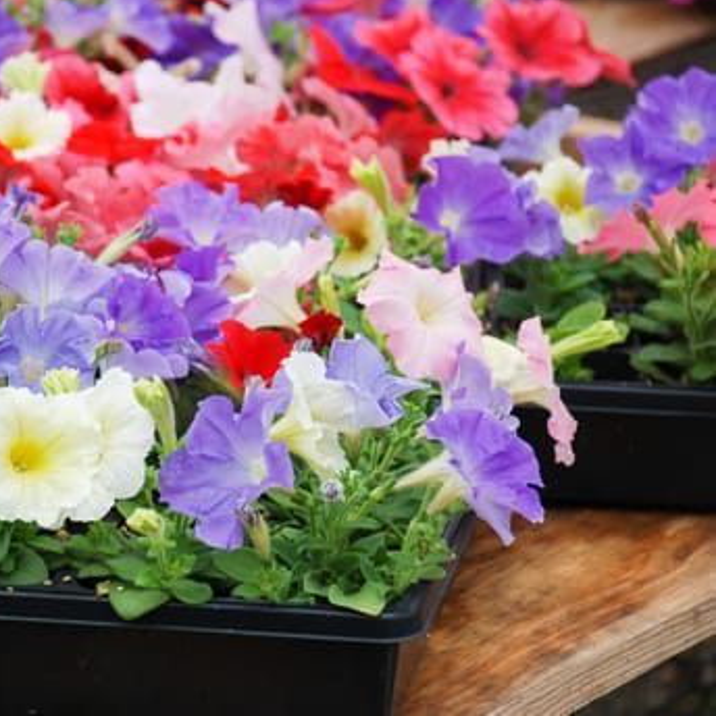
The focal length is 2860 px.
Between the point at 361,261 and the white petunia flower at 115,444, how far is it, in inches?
11.6in.

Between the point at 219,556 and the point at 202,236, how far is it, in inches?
10.3in.

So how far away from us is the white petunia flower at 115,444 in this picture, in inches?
46.3in.

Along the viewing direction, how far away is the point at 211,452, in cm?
115.0cm.

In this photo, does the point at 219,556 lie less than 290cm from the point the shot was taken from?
Yes.

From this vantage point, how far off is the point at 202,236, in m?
1.392m.

